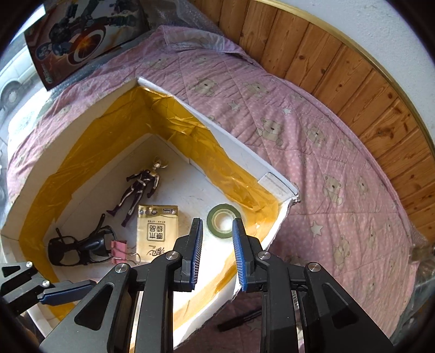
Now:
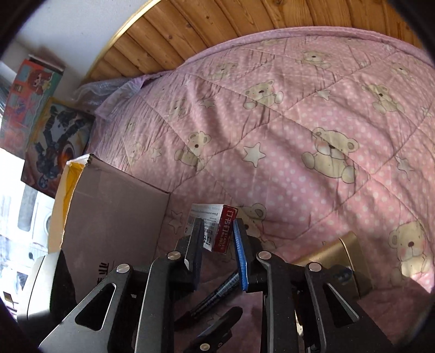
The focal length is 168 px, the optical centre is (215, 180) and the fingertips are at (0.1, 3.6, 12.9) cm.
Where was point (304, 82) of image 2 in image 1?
[351, 201]
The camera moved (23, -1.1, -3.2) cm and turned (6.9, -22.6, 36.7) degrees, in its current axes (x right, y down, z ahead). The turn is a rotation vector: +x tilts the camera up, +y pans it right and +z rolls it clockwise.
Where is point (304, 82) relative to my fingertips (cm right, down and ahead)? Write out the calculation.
Match in image 1: (351, 201)
Lens distortion: too large to triangulate
Depth by eye ≈ 17.8 cm
Right of the camera ≈ 12.3 cm
Down from the camera ≈ -13.5 cm
Offset = (right, down, depth) - fingertips = (12.3, -13.5, 17.8) - (0.1, 3.6, 12.9) = (12.2, -17.1, 4.9) cm
Between the fingers? no
